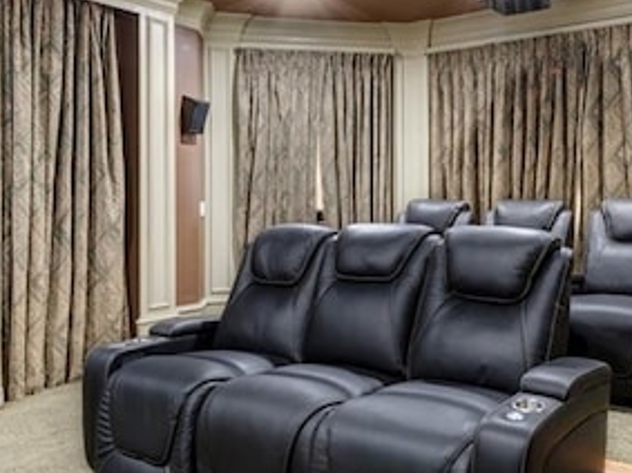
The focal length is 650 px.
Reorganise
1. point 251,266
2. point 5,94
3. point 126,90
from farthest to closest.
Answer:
point 126,90
point 5,94
point 251,266

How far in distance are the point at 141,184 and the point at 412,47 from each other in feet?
8.52

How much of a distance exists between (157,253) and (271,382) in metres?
2.69

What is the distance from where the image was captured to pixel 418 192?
19.1ft

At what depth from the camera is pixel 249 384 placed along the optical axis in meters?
2.38

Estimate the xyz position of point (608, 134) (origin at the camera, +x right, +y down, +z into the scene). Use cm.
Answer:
(213, -73, 441)

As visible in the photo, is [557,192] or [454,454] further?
[557,192]

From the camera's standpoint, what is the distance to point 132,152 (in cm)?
471

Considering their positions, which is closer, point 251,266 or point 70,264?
point 251,266

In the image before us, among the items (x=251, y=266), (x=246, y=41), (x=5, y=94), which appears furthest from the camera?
(x=246, y=41)

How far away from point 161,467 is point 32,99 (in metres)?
2.42

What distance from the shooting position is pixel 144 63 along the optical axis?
4654 mm

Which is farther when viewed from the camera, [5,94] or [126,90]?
[126,90]

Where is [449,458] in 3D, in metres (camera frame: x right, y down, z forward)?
(0.38, 0.61, 1.82)

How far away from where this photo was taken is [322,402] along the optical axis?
7.26ft

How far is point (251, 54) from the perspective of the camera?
570 cm

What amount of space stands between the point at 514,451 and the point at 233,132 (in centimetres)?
443

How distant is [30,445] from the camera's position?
330 centimetres

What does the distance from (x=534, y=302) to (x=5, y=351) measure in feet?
9.89

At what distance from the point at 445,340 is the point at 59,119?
2858 millimetres

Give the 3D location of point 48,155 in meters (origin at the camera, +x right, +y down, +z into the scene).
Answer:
(-1.49, -0.49, 4.12)

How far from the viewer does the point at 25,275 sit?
4025 mm

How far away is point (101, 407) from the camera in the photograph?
273 centimetres
